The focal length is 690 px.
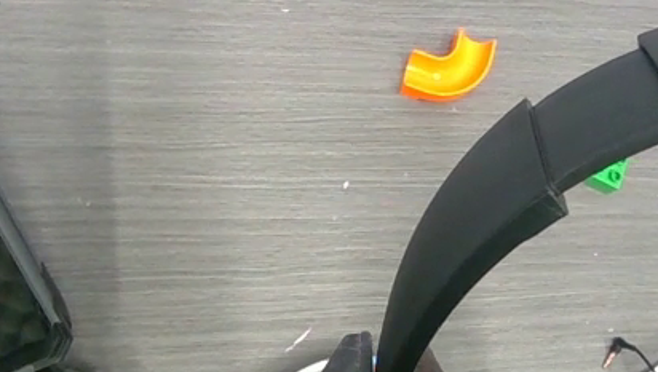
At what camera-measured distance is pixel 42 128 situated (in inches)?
20.16

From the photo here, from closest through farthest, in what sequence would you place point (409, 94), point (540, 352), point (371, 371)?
point (371, 371) < point (540, 352) < point (409, 94)

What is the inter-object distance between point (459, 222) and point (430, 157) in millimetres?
459

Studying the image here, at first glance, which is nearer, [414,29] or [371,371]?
[371,371]

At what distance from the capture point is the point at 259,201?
52.3 centimetres

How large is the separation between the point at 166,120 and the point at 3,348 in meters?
0.195

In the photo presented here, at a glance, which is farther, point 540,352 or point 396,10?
point 396,10

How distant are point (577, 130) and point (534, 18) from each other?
0.549m

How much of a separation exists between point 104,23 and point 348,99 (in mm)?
187

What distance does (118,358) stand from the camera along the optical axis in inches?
18.88

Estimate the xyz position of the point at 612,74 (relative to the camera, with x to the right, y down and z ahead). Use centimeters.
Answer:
(3.9, -1.5, 9.4)

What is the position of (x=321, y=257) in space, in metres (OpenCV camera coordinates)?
(-0.005, 0.055, 0.520)

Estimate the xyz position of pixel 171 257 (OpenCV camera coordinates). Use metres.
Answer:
(-0.111, 0.052, 0.503)

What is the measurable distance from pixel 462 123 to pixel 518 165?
0.480m

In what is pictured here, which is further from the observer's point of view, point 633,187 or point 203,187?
point 633,187

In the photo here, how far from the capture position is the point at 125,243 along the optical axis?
0.500 metres

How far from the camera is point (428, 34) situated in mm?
581

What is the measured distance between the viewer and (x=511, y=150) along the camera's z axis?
0.323ft

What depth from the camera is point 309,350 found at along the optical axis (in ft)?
1.642

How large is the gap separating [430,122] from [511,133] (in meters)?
0.466

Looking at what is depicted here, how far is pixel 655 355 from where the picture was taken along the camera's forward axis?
1.779ft

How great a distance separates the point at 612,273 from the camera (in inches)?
21.84

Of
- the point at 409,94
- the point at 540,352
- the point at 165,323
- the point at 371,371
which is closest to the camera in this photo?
the point at 371,371
